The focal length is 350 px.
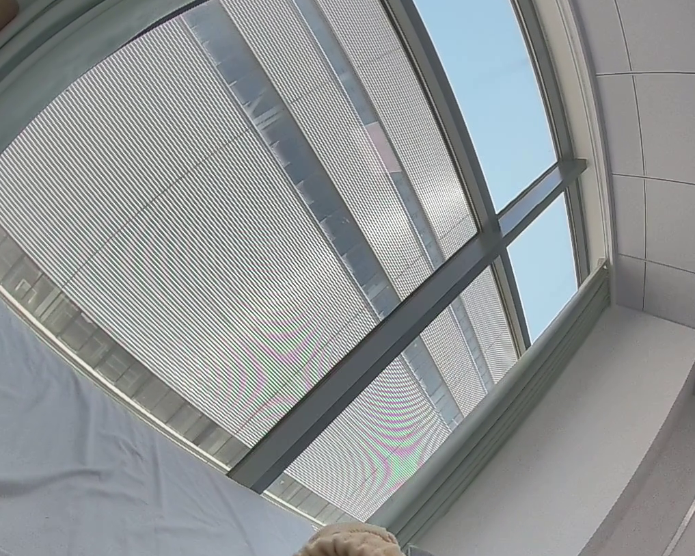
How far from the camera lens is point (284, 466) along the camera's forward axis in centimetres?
127.1

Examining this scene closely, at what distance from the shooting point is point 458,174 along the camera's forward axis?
5.463ft

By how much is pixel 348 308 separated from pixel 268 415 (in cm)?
55.3

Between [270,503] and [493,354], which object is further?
[493,354]

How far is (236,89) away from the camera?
3.676 feet

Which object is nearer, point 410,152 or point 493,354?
point 410,152

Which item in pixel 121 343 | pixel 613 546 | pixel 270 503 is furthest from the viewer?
pixel 613 546

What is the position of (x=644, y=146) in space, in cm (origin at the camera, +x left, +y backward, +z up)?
(-158.1, -156.5, 83.5)

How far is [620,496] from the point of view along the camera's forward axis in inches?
51.14

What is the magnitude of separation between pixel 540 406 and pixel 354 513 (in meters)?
1.397

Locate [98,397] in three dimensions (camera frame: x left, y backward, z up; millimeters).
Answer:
(694, -830, -286)

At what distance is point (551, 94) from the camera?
185.1 cm

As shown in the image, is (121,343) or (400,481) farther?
(400,481)

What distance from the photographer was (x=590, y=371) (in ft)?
6.580

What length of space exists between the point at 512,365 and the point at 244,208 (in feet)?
5.966

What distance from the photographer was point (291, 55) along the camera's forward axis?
1.191 metres

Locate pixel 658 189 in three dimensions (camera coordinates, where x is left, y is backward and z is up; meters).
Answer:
(-1.741, -1.612, 0.621)

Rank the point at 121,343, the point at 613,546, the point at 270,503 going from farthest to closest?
the point at 613,546 → the point at 270,503 → the point at 121,343

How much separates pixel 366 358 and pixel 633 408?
5.665 feet

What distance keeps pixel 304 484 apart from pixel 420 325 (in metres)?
0.886

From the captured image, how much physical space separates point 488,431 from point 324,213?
1477mm

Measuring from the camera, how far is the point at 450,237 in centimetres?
172.3

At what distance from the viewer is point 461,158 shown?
1590 millimetres
